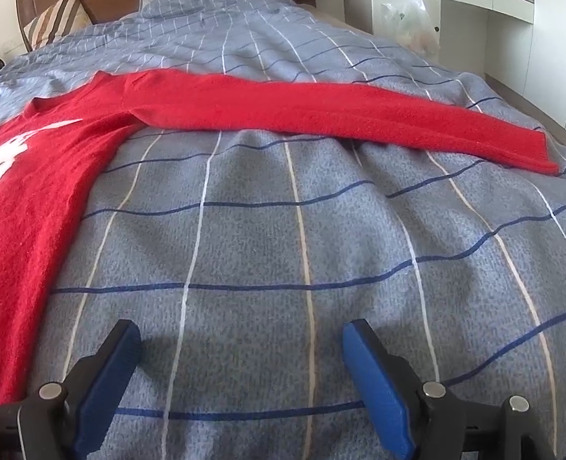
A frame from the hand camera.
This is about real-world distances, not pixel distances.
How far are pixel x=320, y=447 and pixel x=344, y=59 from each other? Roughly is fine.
That's roughly 34 cm.

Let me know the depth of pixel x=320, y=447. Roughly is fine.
9 cm from the camera.

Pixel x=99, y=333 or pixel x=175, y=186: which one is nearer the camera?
Pixel x=99, y=333, I think.

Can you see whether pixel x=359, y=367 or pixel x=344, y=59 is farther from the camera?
It would be pixel x=344, y=59.

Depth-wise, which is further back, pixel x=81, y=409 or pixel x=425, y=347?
Pixel x=425, y=347.

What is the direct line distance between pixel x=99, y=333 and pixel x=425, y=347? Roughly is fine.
They're about 13 cm apart.

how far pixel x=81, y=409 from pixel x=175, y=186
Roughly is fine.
About 14 cm.

